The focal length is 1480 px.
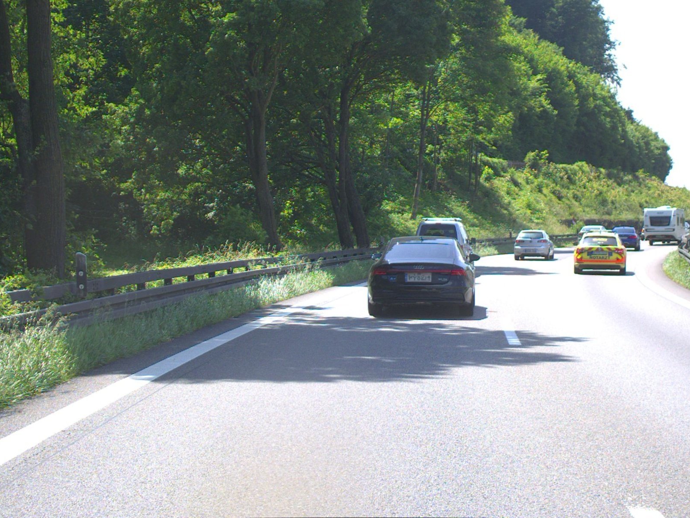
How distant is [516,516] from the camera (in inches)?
317

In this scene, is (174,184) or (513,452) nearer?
(513,452)

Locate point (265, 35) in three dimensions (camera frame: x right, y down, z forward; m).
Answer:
(-2.39, -6.61, 44.10)

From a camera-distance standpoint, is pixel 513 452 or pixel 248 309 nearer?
pixel 513 452

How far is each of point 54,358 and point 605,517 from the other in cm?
743

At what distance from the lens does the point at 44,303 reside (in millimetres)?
16414

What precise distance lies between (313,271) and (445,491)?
1055 inches

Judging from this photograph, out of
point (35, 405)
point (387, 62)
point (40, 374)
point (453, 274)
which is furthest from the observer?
point (387, 62)

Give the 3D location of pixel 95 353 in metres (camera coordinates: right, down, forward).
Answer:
(-2.69, 1.01, 15.94)

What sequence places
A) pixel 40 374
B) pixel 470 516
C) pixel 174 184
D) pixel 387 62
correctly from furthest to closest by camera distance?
pixel 387 62
pixel 174 184
pixel 40 374
pixel 470 516

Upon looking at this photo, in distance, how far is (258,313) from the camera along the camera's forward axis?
26.0 meters

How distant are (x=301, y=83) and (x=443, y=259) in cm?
3085

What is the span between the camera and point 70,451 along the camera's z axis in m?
10.2

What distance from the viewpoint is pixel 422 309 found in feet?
91.0

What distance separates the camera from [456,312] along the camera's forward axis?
26948 millimetres

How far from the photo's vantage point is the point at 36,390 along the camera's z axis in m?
13.2

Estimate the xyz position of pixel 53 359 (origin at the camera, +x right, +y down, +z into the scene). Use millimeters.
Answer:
(-2746, 942, 13968)

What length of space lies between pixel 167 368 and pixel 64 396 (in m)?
2.79

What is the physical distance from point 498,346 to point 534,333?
9.43 feet

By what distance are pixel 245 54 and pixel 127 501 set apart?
3730cm

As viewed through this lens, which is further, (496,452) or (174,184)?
(174,184)

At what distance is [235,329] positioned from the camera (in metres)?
22.2

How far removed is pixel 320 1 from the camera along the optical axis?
43.1 metres
